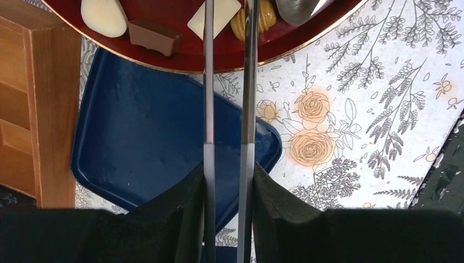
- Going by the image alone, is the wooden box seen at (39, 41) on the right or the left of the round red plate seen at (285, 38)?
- Left.
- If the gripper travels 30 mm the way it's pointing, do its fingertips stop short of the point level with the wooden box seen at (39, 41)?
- Yes.
